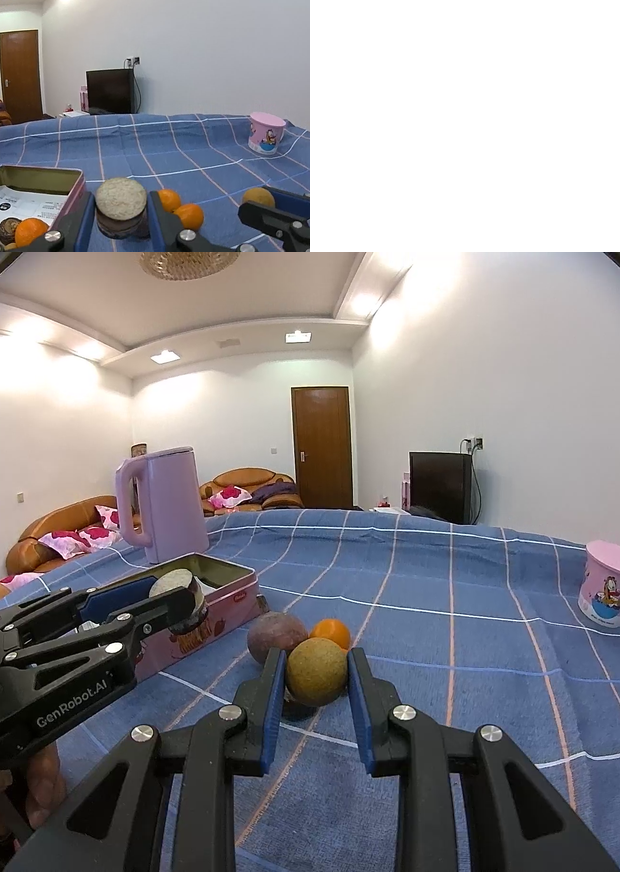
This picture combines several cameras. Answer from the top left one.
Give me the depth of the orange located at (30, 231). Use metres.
Close to 0.135m.
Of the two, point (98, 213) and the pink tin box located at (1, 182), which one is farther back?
The pink tin box located at (1, 182) is more distant.
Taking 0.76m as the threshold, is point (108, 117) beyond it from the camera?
Nope.
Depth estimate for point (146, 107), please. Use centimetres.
Approximately 182.2cm.
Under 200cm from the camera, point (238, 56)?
Yep.
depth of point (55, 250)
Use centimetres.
About 6.3cm from the camera.
